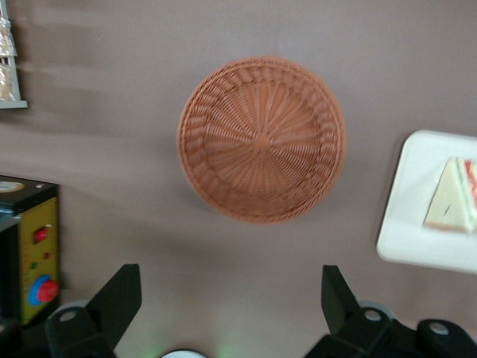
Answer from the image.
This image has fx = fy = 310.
I need to point straight at the basket at (x=262, y=139). How much left/right, how much up/down in m?
Move 0.026 m to the right and 0.042 m up.
how far forward along the gripper's pointing direction is the basket at (x=262, y=139) relative to the finger tips
Use m.
0.422 m along the approach axis.
